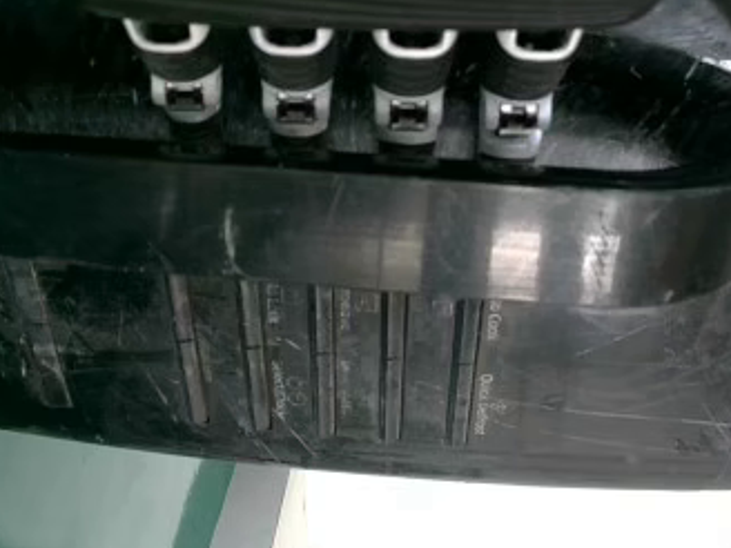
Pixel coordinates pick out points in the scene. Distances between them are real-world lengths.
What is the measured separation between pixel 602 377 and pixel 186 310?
102 millimetres

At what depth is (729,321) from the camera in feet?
0.62

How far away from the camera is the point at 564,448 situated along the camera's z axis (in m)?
0.22

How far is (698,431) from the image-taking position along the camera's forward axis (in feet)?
0.70

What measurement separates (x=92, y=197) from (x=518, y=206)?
2.95 inches

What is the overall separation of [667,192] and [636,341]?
0.07 metres

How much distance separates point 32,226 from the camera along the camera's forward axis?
15.7 cm

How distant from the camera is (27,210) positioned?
155mm

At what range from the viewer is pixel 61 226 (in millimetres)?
156

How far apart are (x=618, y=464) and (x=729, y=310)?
0.194 ft

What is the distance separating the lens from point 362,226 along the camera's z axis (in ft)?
0.49

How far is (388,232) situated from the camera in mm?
149

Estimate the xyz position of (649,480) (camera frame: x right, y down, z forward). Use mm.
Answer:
(78, 58, 229)

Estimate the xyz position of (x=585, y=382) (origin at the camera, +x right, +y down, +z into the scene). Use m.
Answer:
(0.053, 0.027, 0.206)

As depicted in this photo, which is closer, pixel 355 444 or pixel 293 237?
pixel 293 237

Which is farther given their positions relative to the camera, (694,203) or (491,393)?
(491,393)

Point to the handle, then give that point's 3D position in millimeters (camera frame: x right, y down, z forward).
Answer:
(384, 232), at (3, -7, 149)
